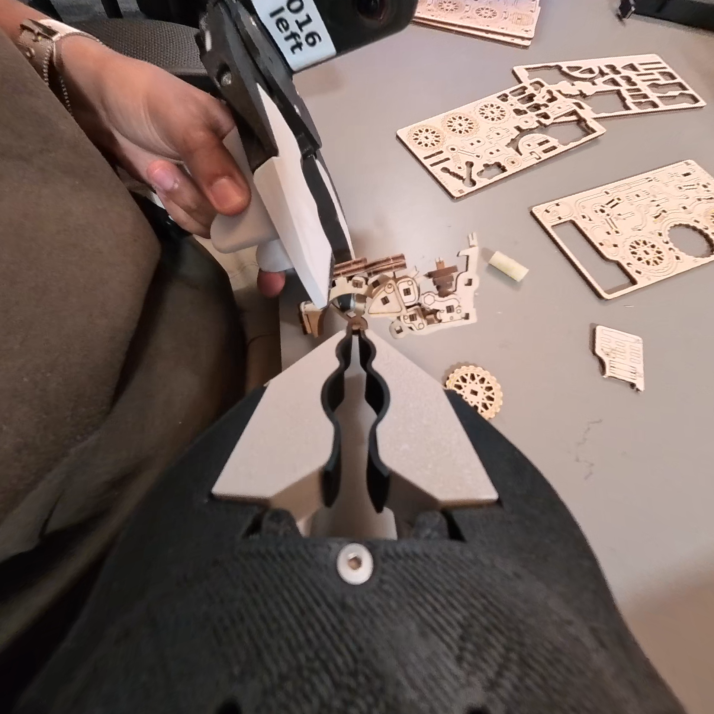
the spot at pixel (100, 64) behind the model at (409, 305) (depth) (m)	0.021
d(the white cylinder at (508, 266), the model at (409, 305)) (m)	0.115
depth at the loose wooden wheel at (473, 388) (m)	0.177
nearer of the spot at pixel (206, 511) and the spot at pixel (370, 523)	spot at pixel (206, 511)
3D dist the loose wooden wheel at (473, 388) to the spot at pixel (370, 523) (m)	0.094
